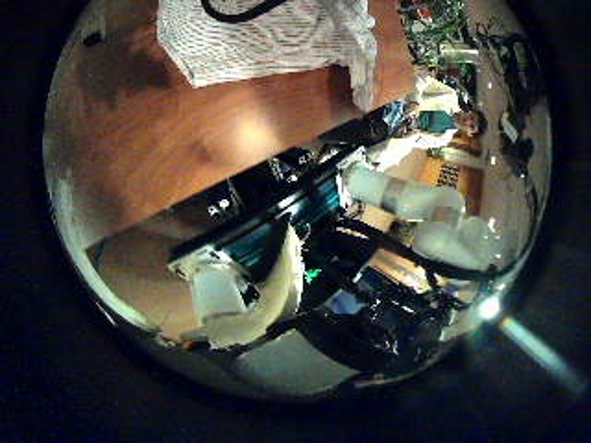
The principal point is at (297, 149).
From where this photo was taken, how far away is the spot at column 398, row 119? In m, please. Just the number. 0.687
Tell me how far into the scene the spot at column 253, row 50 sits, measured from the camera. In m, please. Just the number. 0.149
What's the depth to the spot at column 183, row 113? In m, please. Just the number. 0.129
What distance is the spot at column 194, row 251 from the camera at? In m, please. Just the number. 0.189
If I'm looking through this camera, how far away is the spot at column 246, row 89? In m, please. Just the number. 0.165
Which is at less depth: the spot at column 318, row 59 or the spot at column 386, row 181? spot at column 318, row 59
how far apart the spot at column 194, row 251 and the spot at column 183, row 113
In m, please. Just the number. 0.258
